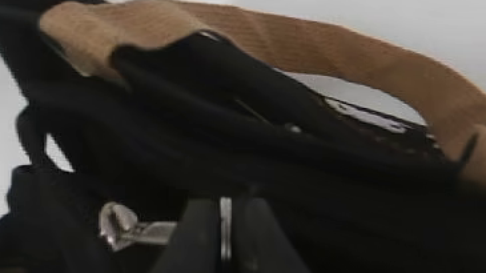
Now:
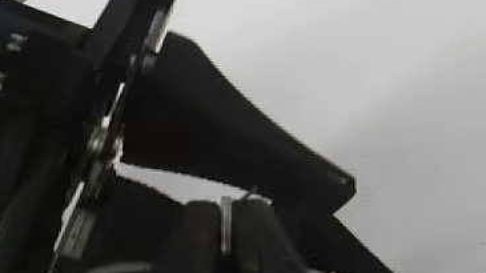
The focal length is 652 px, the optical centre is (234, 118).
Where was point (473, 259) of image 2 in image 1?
hidden
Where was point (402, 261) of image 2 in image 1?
hidden
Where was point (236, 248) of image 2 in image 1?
on the gripper
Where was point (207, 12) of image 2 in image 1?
out of view
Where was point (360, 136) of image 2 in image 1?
hidden
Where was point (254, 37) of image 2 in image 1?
out of view
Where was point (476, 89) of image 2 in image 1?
out of view
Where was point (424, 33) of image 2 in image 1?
out of view
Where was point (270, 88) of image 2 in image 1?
out of view
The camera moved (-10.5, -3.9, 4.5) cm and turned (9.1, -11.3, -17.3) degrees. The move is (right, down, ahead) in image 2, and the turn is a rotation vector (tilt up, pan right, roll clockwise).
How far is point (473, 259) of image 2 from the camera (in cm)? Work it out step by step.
In image 1: hidden, so can't triangulate
Depth by eye ≈ 34.7 cm
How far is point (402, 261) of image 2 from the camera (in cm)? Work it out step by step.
In image 1: hidden, so can't triangulate
Depth by eye ≈ 36.0 cm
